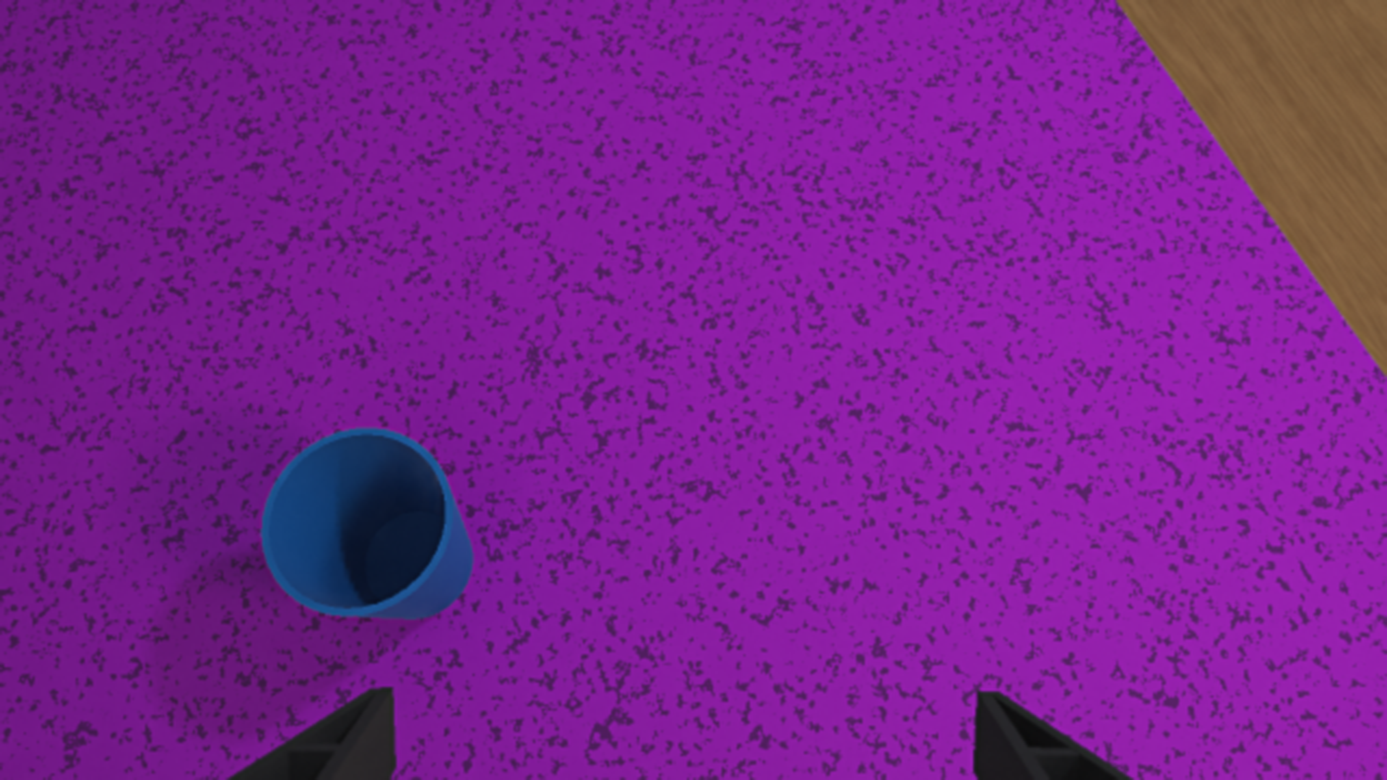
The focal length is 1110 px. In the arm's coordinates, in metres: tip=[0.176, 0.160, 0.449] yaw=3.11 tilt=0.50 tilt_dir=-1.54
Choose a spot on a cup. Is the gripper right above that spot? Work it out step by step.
Cup: pixel (367, 529)
Spot straight below the gripper: (709, 765)
Offset right in the image ≈ -0.162 m
Offset up in the image ≈ 0.105 m
Image right, in the arm's axes = (cos(yaw), sin(yaw)) = (cos(3.11), sin(3.11)) = (-1.000, 0.032)
Image up, in the arm's axes = (-sin(yaw), cos(yaw)) = (-0.032, -1.000)
Move = offset right * image right + offset up * image up = -0.162 * (-1.000, 0.032) + 0.105 * (-0.032, -1.000) = (0.159, -0.110) m
New position = tip + move = (0.176, 0.160) + (0.159, -0.110) = (0.335, 0.050) m
Length of the move = sqrt(0.159^2 + (-0.110)^2) = 0.193 m
Lined up (within 0.02 m)? 0.193 >= 0.02, so no
